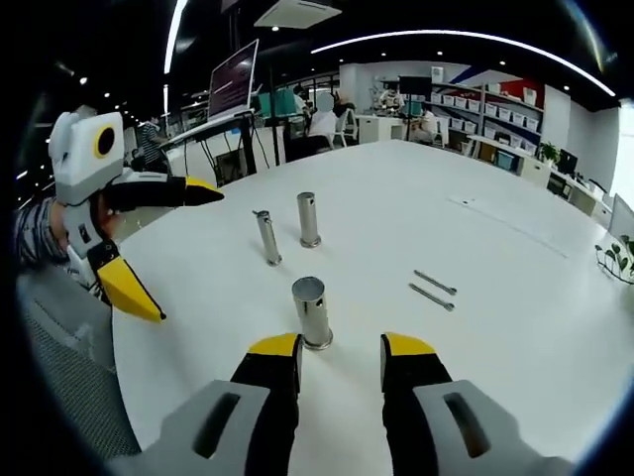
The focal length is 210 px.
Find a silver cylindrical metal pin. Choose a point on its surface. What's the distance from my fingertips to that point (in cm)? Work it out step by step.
Where the fingertips would meet: pixel (335, 338), depth ≈ 12.5 cm
Silver cylindrical metal pin: pixel (309, 290), depth ≈ 11.8 cm
Ahead = object depth - fingertip depth = 11.8 - 12.5 = -0.7 cm
Right of the fingertips ≈ -1.5 cm
Down from the fingertips ≈ -3.4 cm
Distance = √(ahead² + right² + down²) = √((-0.7)² + (-1.5)² + (-3.4)²) = 3.8 cm
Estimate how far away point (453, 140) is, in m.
3.798
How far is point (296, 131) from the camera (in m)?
2.160
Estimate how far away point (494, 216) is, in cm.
30.5
